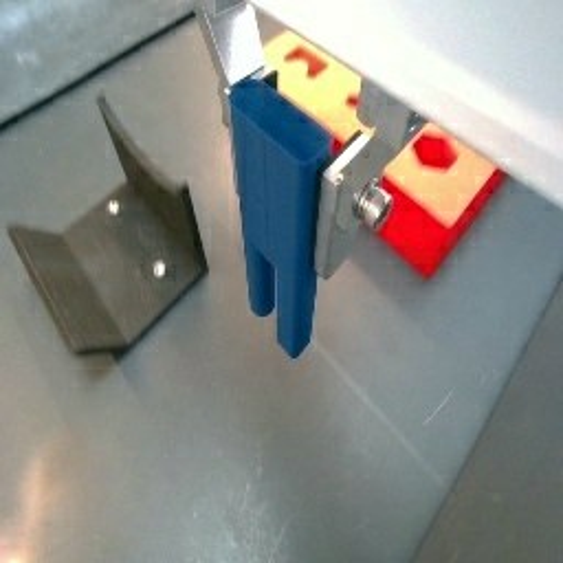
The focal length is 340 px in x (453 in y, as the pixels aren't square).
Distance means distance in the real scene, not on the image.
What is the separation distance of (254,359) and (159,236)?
0.396 ft

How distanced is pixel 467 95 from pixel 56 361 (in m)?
0.291

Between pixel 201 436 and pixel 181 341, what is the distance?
5.8 centimetres

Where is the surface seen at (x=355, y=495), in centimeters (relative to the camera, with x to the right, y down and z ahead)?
(5.0, 10.0, 21.1)

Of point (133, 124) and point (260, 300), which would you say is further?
point (133, 124)

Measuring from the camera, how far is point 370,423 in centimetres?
23.0

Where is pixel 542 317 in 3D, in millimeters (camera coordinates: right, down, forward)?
(196, 20, 249)

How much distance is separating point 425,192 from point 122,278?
243 mm

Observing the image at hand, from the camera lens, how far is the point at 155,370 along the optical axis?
0.253 meters

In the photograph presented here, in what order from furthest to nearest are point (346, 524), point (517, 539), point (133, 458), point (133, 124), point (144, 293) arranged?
point (133, 124) → point (144, 293) → point (133, 458) → point (346, 524) → point (517, 539)

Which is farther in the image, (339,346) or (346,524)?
(339,346)

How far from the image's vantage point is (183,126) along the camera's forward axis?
37.7 centimetres

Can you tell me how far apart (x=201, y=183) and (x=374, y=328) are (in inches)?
7.62

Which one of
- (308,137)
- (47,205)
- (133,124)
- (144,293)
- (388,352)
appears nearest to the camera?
(308,137)

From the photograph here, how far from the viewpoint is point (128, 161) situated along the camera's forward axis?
0.967 feet

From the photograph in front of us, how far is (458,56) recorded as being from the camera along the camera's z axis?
0.061m

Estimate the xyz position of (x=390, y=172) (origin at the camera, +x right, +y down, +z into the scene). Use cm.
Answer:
(8.8, -6.2, 26.1)

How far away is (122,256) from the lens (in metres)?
0.291

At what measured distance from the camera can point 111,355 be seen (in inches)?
10.23

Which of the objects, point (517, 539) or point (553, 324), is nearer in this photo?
point (517, 539)

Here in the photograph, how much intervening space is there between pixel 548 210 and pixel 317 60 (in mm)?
234

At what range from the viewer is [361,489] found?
21.3cm

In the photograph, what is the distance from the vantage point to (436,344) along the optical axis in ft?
0.830
